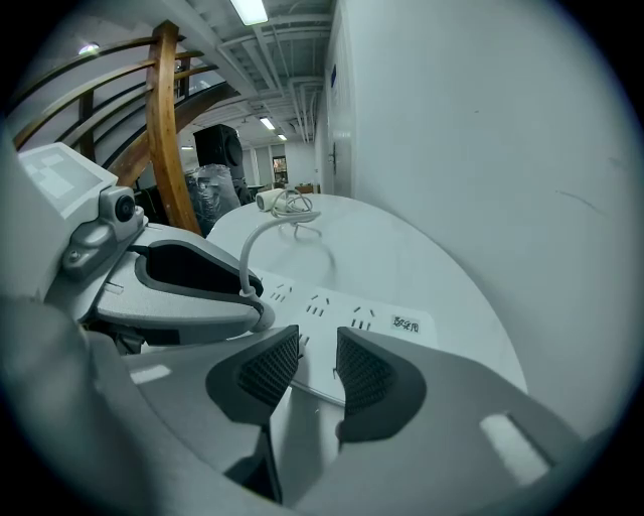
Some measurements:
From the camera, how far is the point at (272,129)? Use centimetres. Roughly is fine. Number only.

331

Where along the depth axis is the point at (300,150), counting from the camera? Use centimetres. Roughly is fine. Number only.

365

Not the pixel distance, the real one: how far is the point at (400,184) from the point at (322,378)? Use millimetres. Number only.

469

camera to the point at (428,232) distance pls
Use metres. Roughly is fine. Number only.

0.30

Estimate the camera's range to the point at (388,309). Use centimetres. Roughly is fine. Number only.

13

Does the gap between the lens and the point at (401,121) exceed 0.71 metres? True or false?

false

